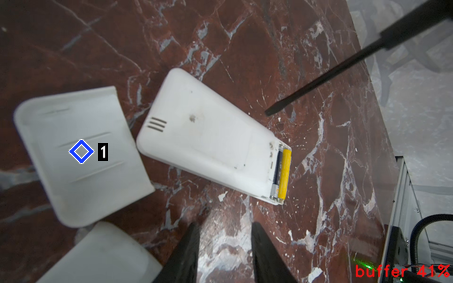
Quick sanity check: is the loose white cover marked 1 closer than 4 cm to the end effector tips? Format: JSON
{"estimate": false}

